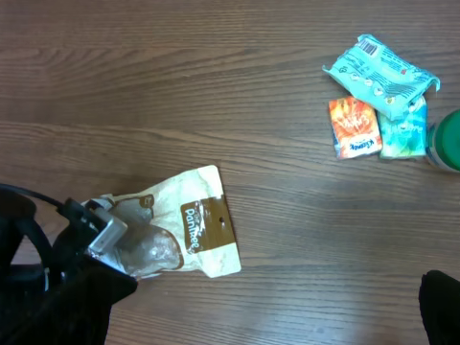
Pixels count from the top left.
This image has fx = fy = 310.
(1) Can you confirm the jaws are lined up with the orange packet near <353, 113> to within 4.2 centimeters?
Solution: no
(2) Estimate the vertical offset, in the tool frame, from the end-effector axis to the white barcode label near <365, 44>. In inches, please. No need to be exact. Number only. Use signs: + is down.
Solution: -2
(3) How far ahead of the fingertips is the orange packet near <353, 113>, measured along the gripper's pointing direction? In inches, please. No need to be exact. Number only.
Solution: 12
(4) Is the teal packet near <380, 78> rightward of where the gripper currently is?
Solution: yes
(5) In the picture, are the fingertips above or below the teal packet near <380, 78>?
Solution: below
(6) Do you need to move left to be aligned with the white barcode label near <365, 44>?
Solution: no
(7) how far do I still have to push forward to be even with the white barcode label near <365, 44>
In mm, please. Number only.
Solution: 336
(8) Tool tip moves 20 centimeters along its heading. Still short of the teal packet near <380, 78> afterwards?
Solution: yes
